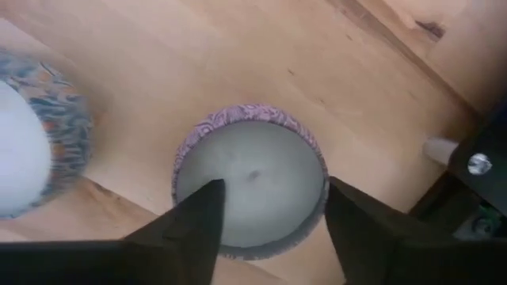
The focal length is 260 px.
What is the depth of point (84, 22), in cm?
10.4
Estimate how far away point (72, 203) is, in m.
0.126
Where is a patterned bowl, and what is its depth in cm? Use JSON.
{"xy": [44, 117], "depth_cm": 8.5}
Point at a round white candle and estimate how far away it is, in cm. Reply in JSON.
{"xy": [25, 149], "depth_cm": 8.7}
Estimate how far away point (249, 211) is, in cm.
10.2
